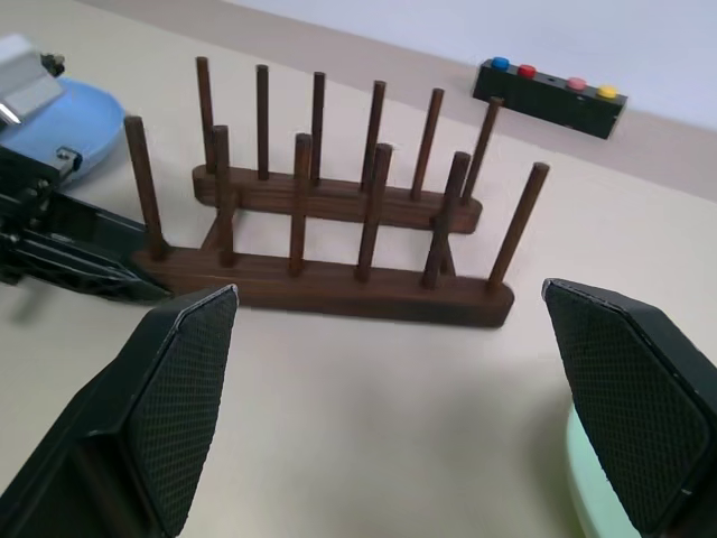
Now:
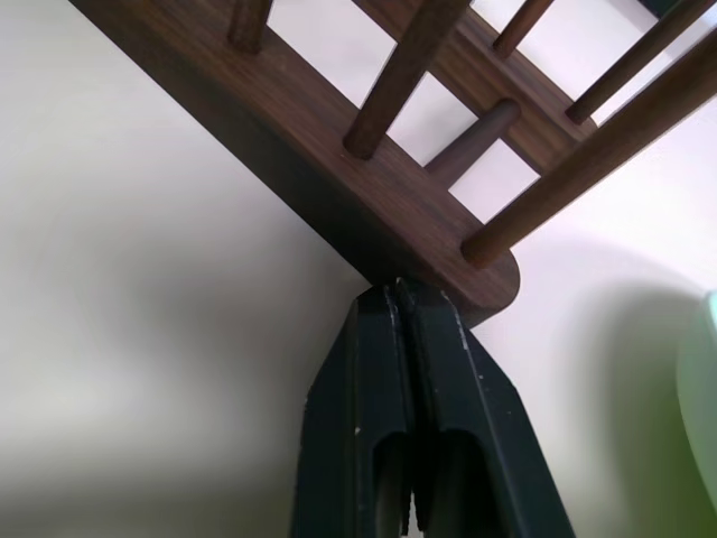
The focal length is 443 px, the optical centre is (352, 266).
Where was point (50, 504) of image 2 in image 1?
out of view
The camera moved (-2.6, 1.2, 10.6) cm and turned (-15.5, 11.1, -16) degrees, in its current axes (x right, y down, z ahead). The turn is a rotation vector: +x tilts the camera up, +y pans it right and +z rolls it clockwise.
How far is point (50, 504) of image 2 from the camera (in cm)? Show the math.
In image 1: out of view, so can't triangulate
Depth by eye ≈ 7.3 cm
